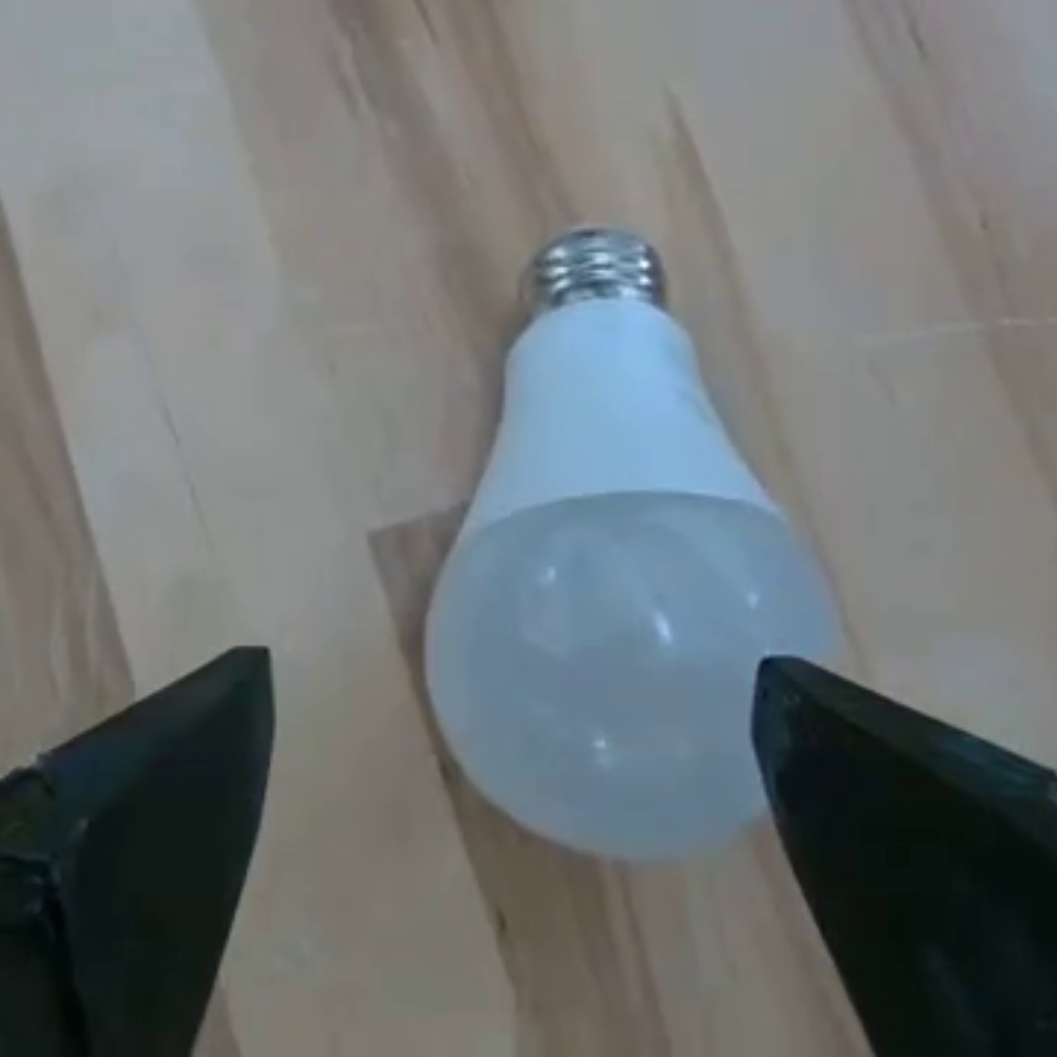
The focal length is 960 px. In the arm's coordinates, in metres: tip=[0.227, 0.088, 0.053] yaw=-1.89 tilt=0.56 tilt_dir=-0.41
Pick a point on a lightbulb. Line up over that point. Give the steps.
Lightbulb: at (629, 585)
Where the gripper would land: (506, 708)
Offset right in the image ≈ 0.015 m
Offset up in the image ≈ 0.015 m
Image right, in the arm's axes = (cos(yaw), sin(yaw)) = (cos(-1.89), sin(-1.89)) = (-0.314, -0.949)
Image up, in the arm's axes = (-sin(yaw), cos(yaw)) = (0.949, -0.314)
Move = offset right · image right + offset up · image up = 0.015 · (-0.314, -0.949) + 0.015 · (0.949, -0.314) = (0.010, -0.019) m
Target = tip + move = (0.227, 0.088) + (0.010, -0.019) = (0.237, 0.069) m
Length of the move = √(0.010² + (-0.019)²) = 0.021 m
Lined up before the move (within 0.02 m)? 0.021 ≥ 0.02, so no
